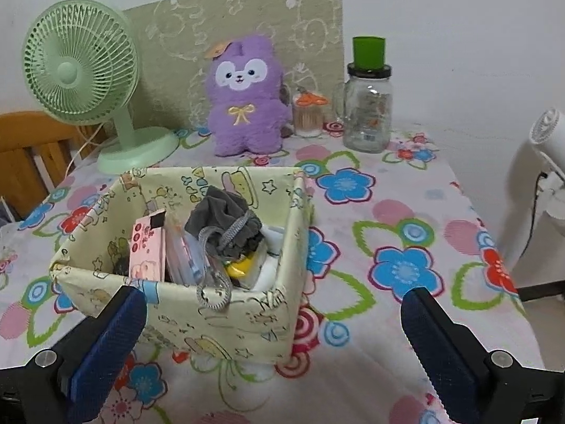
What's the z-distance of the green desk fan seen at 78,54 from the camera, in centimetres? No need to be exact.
Roughly 37 centimetres.
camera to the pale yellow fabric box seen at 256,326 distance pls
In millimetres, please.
Roughly 201 millimetres.
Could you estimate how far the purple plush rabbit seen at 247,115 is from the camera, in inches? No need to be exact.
Roughly 20 inches.
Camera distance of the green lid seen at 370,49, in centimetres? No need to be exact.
Roughly 43 centimetres.
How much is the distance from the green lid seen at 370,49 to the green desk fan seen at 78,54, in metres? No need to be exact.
Roughly 0.43 metres.
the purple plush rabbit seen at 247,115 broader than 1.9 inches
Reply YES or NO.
YES.
